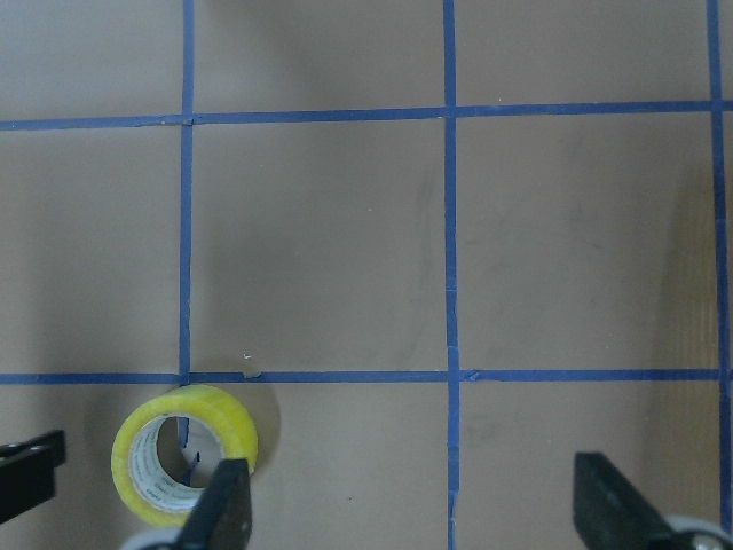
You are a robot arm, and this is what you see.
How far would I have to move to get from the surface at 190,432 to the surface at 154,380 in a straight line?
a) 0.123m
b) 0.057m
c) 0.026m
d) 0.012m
b) 0.057m
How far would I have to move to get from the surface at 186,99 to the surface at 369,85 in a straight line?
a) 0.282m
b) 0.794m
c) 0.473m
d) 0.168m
d) 0.168m
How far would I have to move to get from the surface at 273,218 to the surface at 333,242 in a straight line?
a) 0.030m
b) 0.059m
b) 0.059m
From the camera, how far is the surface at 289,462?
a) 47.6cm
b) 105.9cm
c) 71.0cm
a) 47.6cm
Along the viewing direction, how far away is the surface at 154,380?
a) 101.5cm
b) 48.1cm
b) 48.1cm
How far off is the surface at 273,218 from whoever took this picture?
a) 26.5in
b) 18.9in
b) 18.9in
